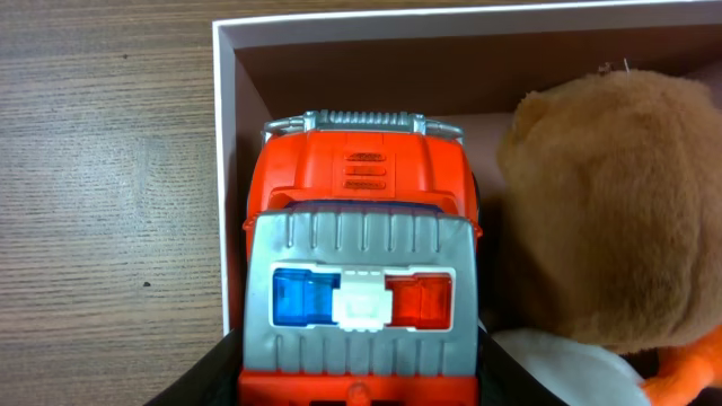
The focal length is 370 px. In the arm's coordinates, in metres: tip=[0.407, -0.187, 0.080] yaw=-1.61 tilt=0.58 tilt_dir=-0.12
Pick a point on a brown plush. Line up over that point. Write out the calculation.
Brown plush: at (610, 156)
Where the gripper would land: (358, 333)
Gap right in the picture ≈ 0.081 m
Gap up in the picture ≈ 0.052 m
Picture right, in the arm's axes = (cos(yaw), sin(yaw)) = (cos(-1.61), sin(-1.61)) = (-0.039, -0.999)
Picture up, in the arm's axes = (-sin(yaw), cos(yaw)) = (0.999, -0.039)
Move = gap right × picture right + gap up × picture up = 0.081 × (-0.039, -0.999) + 0.052 × (0.999, -0.039) = (0.049, -0.083) m
New position = tip + move = (0.407, -0.187) + (0.049, -0.083) = (0.456, -0.270) m
Length of the move = √(0.049² + (-0.083)²) = 0.096 m
Lined up before the move (within 0.02 m)? 0.096 ≥ 0.02, so no
